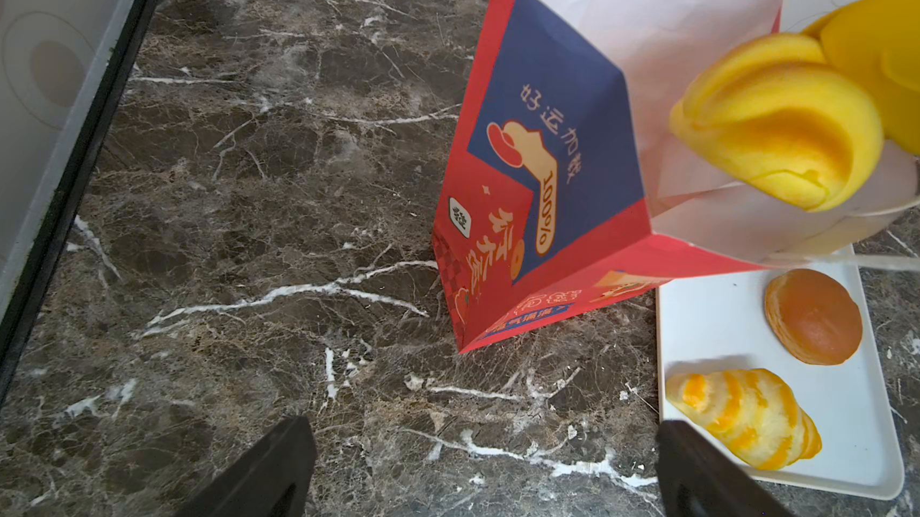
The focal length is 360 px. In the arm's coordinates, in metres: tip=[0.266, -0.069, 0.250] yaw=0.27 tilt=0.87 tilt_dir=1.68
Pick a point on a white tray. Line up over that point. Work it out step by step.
White tray: pixel (715, 333)
Where the gripper would land: (435, 401)
Error right in the image: about 0.300 m
Error up in the image: about 0.058 m
Image right, in the arm's axes = (cos(yaw), sin(yaw)) = (cos(0.27), sin(0.27)) = (0.964, 0.267)
Image up, in the arm's axes = (-sin(yaw), cos(yaw)) = (-0.267, 0.964)
Move = error right * image right + error up * image up = 0.300 * (0.964, 0.267) + 0.058 * (-0.267, 0.964) = (0.274, 0.136) m
Target = tip + move = (0.266, -0.069) + (0.274, 0.136) = (0.540, 0.067) m
Length of the move = sqrt(0.274^2 + 0.136^2) = 0.306 m
Lined up before moving (within 0.02 m)? 0.306 >= 0.02, so no
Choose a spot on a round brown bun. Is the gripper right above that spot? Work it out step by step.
Round brown bun: pixel (812, 311)
Where the gripper would land: (435, 401)
Error right in the image: about 0.385 m
Error up in the image: about 0.075 m
Image right, in the arm's axes = (cos(yaw), sin(yaw)) = (cos(0.27), sin(0.27)) = (0.964, 0.267)
Image up, in the arm's axes = (-sin(yaw), cos(yaw)) = (-0.267, 0.964)
Move = error right * image right + error up * image up = 0.385 * (0.964, 0.267) + 0.075 * (-0.267, 0.964) = (0.351, 0.175) m
Target = tip + move = (0.266, -0.069) + (0.351, 0.175) = (0.617, 0.106) m
Length of the move = sqrt(0.351^2 + 0.175^2) = 0.392 m
Lined up (within 0.02 m)? 0.392 >= 0.02, so no
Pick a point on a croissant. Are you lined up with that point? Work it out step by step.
Croissant: pixel (744, 405)
Where the gripper would land: (435, 401)
Error right in the image: about 0.277 m
Error up in the image: about -0.006 m
Image right, in the arm's axes = (cos(yaw), sin(yaw)) = (cos(0.27), sin(0.27)) = (0.964, 0.267)
Image up, in the arm's axes = (-sin(yaw), cos(yaw)) = (-0.267, 0.964)
Move = error right * image right + error up * image up = 0.277 * (0.964, 0.267) + (-0.006) * (-0.267, 0.964) = (0.269, 0.068) m
Target = tip + move = (0.266, -0.069) + (0.269, 0.068) = (0.535, -0.001) m
Length of the move = sqrt(0.269^2 + 0.068^2) = 0.277 m
Lined up (within 0.02 m)? 0.277 >= 0.02, so no
